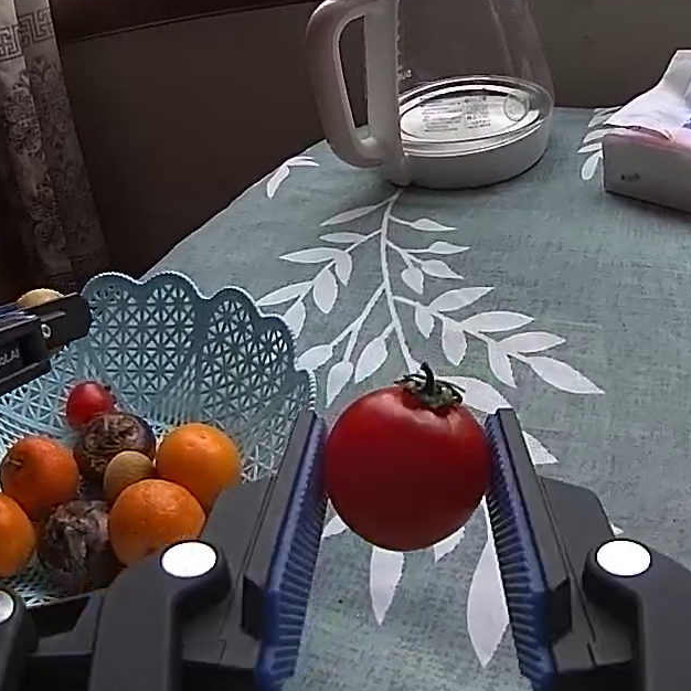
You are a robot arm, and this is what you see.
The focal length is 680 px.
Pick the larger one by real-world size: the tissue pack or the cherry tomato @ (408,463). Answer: tissue pack
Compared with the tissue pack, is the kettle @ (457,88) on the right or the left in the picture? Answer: left
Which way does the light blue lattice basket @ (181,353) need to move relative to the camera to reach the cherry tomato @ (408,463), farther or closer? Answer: closer
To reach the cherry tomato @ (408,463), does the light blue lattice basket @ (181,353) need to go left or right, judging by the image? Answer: right
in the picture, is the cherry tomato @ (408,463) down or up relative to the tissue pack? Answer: down
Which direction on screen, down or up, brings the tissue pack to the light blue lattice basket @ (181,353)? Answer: down
